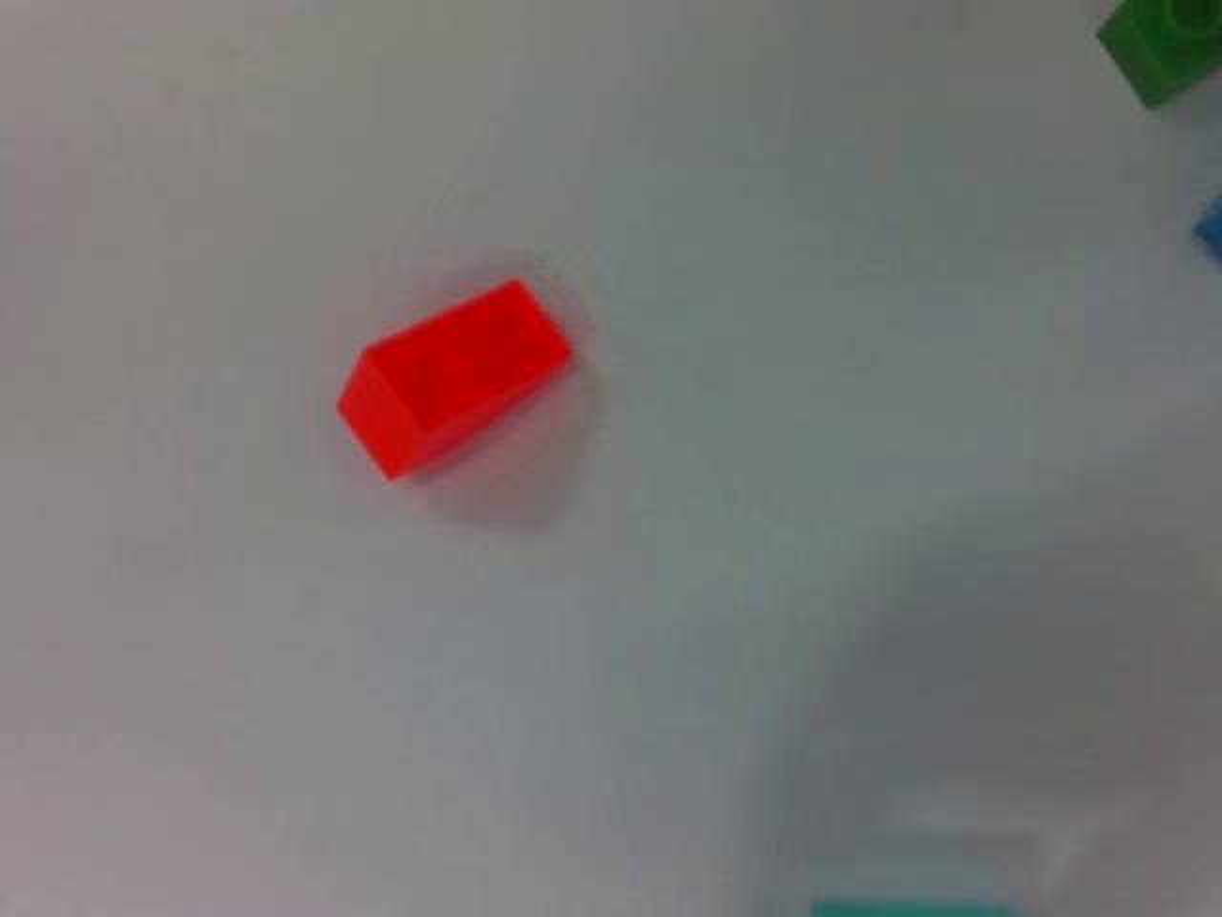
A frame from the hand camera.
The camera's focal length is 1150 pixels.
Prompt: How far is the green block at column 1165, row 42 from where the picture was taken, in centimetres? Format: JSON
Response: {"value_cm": 18.9}

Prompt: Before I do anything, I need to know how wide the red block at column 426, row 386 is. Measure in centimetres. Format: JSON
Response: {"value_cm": 1.8}

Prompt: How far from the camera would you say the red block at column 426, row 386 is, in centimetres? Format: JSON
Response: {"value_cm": 17.4}

